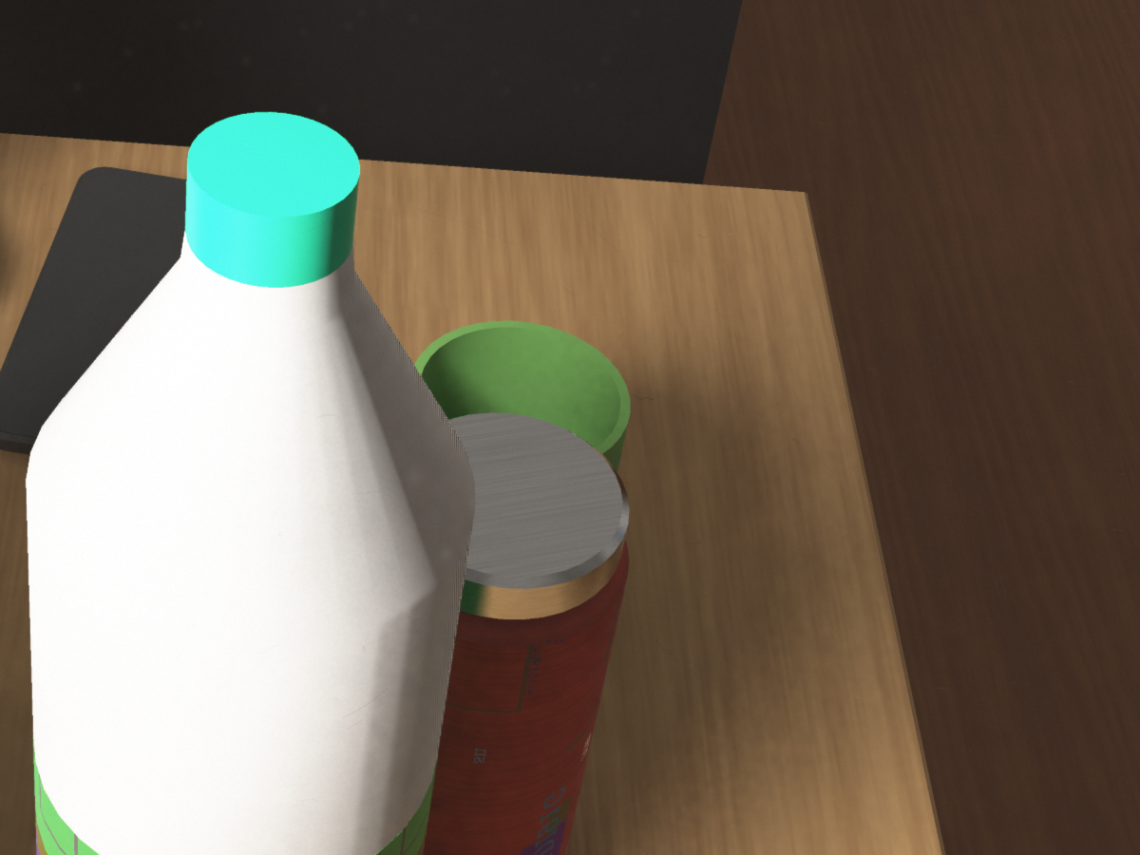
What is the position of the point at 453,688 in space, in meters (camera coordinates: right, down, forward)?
(-0.029, 0.065, 0.591)

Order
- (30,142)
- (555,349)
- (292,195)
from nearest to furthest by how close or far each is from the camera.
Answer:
(292,195)
(555,349)
(30,142)

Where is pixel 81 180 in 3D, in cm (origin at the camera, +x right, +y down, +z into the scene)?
(-18.2, -9.2, 88.7)

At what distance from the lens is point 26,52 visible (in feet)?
3.82

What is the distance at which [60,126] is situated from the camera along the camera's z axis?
119.6 cm

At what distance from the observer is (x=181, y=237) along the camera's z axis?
2.856 feet

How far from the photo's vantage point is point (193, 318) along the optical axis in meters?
0.43

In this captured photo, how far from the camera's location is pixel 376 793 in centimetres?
48.7

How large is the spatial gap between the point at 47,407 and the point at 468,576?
27.7cm

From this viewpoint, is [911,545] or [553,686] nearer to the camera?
[553,686]

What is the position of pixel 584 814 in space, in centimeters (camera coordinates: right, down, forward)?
(0.4, 11.6, 71.4)

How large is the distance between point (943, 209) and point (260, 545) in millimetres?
1725

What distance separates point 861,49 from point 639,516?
1.53 metres

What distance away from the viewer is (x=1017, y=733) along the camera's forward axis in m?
1.66

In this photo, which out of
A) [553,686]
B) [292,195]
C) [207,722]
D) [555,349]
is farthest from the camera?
[555,349]

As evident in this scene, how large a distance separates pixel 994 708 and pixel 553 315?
0.89 meters

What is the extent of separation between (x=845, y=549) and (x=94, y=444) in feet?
1.36

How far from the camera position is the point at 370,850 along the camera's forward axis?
1.644 feet

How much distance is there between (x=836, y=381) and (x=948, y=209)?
1.26 metres

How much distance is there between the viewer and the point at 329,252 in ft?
1.37

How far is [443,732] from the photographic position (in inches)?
23.77

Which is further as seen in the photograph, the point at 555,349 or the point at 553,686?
the point at 555,349

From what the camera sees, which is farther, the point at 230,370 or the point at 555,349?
the point at 555,349
